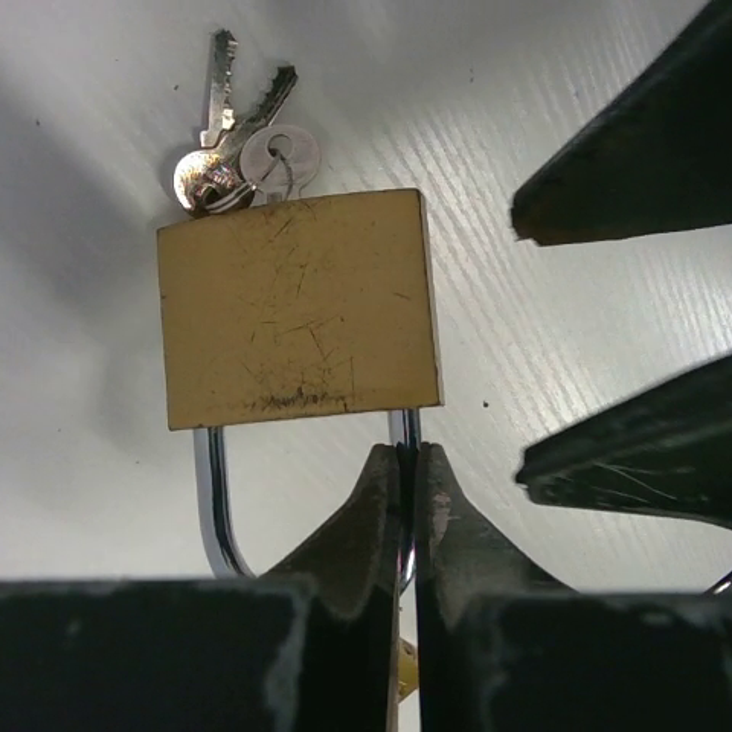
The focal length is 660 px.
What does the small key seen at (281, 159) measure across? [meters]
0.020 meters
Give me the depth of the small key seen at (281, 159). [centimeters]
17.0 centimeters
